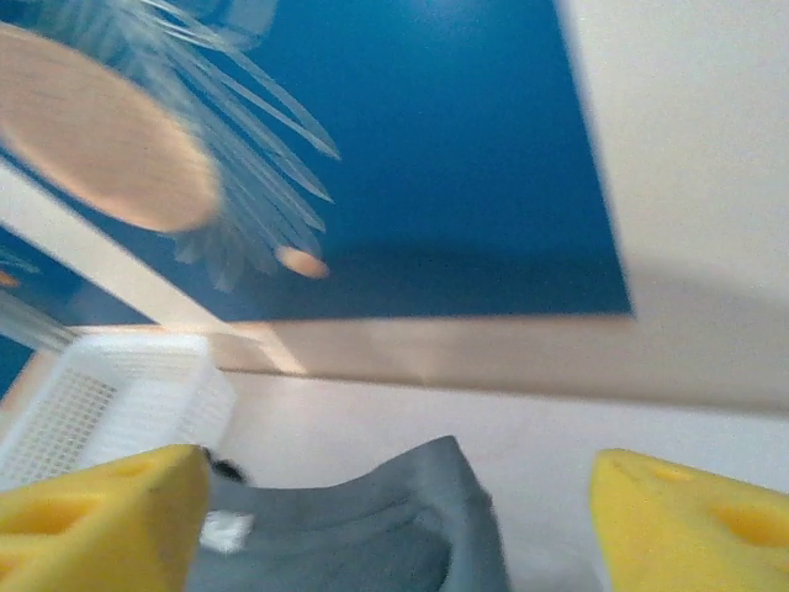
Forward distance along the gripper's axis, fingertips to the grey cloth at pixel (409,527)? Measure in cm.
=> 10.1 cm more.
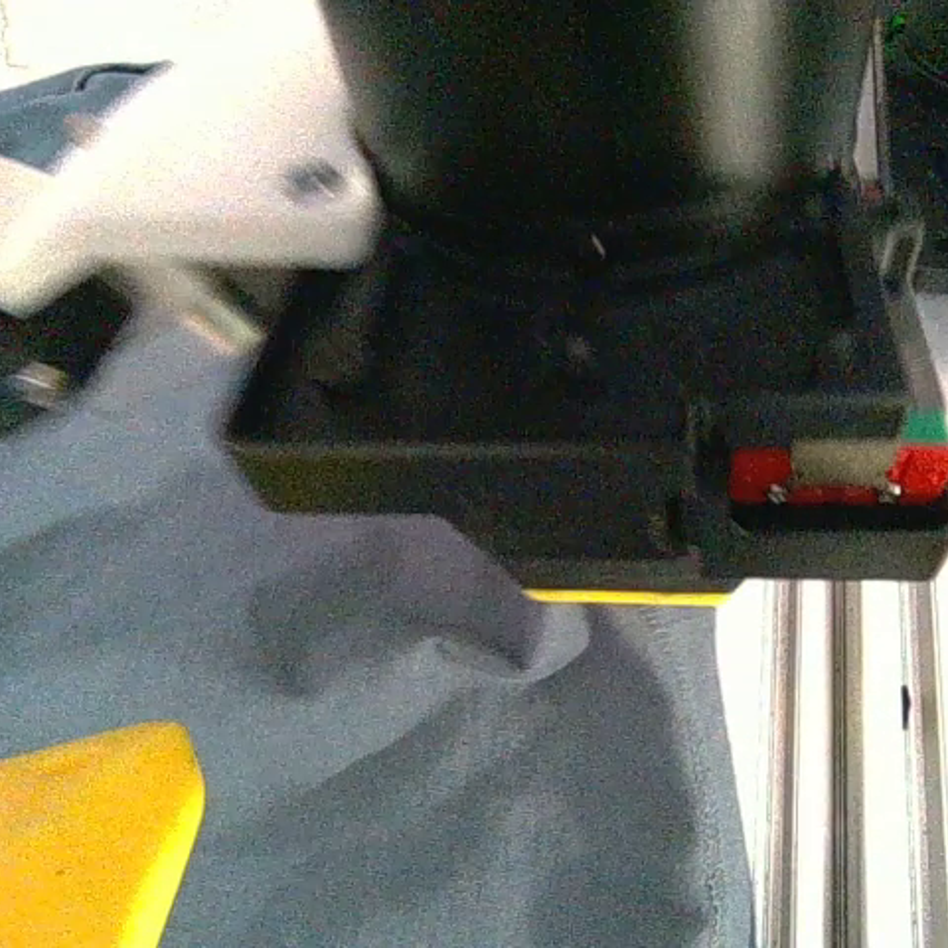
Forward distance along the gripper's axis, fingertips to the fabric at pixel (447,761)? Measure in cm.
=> 6.3 cm more.
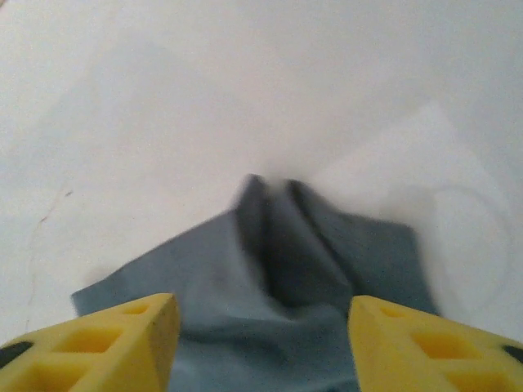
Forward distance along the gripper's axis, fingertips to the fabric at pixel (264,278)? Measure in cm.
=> 8.3 cm more.
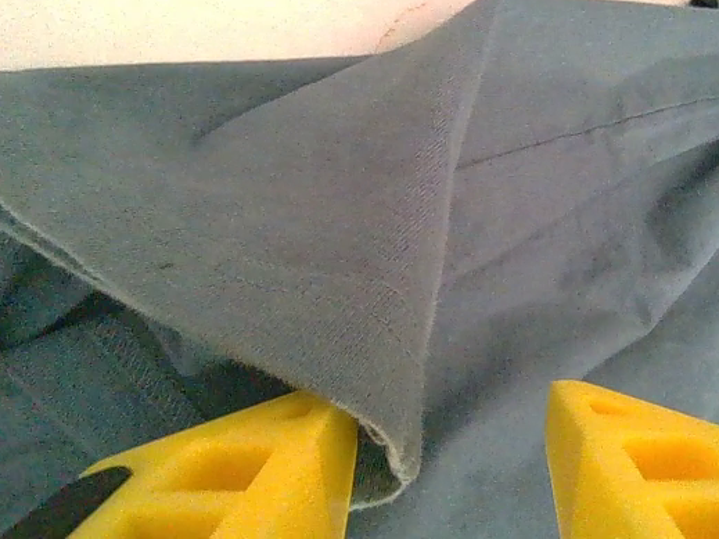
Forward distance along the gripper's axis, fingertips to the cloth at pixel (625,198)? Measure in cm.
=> 14.0 cm more.
